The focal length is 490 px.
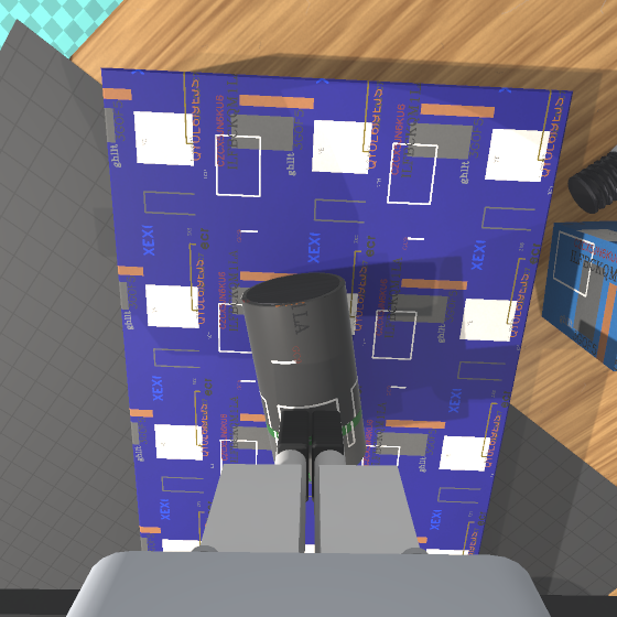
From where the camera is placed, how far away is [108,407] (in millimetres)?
229

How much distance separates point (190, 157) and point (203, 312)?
0.173ft

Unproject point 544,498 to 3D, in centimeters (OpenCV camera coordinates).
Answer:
(11.9, 9.5, 24.6)

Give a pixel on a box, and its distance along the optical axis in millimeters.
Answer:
(353, 209), 162 millimeters

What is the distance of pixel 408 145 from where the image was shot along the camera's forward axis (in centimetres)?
15.6

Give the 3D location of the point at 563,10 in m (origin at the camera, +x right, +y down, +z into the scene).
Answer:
(0.092, -0.107, 0.176)

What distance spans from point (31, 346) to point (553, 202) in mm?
232

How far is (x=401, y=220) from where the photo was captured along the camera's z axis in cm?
16.3

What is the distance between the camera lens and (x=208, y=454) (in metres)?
0.194

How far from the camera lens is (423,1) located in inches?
6.90

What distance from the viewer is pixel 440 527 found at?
8.08 inches

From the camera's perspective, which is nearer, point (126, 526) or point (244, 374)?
point (244, 374)

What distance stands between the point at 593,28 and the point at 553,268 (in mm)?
88

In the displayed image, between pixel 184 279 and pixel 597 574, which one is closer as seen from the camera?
pixel 184 279

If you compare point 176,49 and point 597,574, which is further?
point 597,574

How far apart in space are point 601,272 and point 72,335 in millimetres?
212

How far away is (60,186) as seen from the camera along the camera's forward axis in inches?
7.73

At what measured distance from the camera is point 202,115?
0.501 feet

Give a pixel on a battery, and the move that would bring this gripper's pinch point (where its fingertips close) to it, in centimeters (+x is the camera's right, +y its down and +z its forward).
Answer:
(305, 354), offset (-0.1, -2.6, -0.7)
